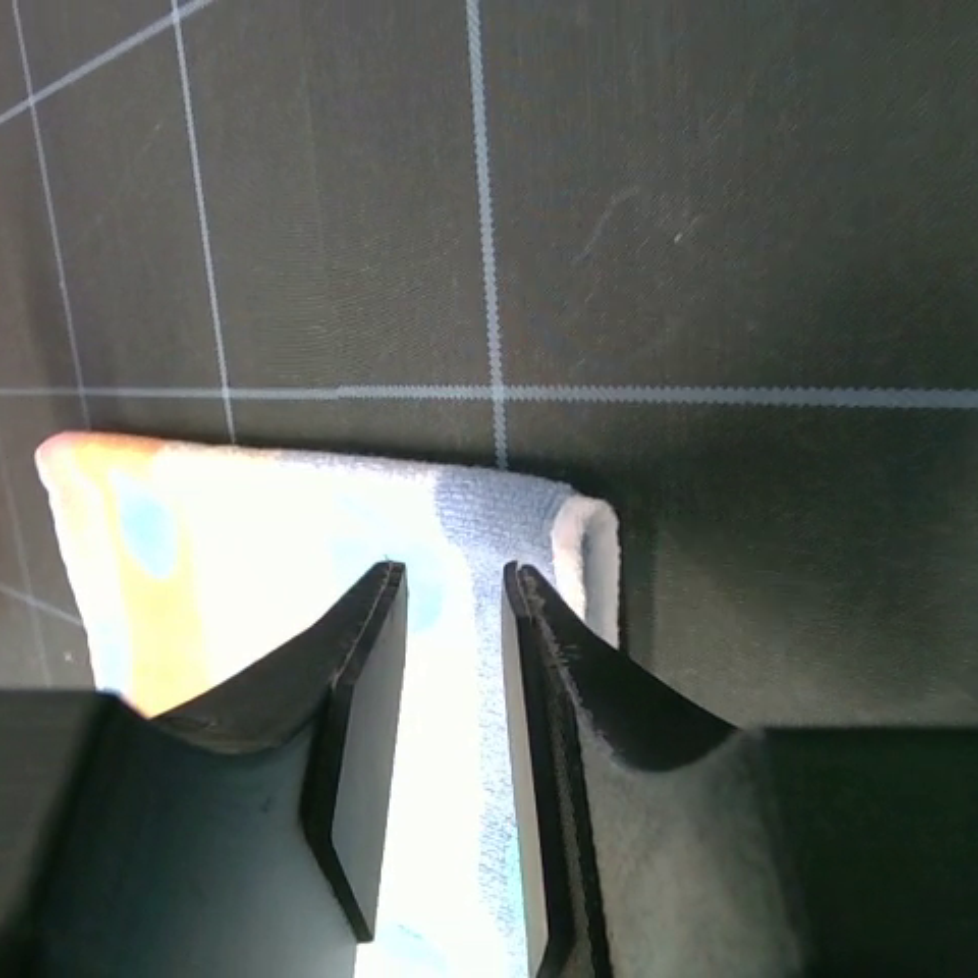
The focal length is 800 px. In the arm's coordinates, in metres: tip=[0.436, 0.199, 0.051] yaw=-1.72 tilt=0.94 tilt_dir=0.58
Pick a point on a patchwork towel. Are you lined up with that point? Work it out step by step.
Patchwork towel: at (206, 555)
Where the gripper would land if lowered vertically: (534, 553)
Error right in the image ≈ -0.135 m
Error up in the image ≈ -0.031 m
Image right, in the arm's axes = (cos(yaw), sin(yaw)) = (cos(-1.72), sin(-1.72)) = (-0.149, -0.989)
Image up, in the arm's axes = (-sin(yaw), cos(yaw)) = (0.989, -0.149)
Move = error right · image right + error up · image up = -0.135 · (-0.149, -0.989) + (-0.031) · (0.989, -0.149) = (-0.011, 0.138) m
Goal = tip + move = (0.436, 0.199) + (-0.011, 0.138) = (0.425, 0.337) m
Length of the move = √((-0.011)² + 0.138²) = 0.138 m
Lined up (within 0.02 m)? 0.138 ≥ 0.02, so no
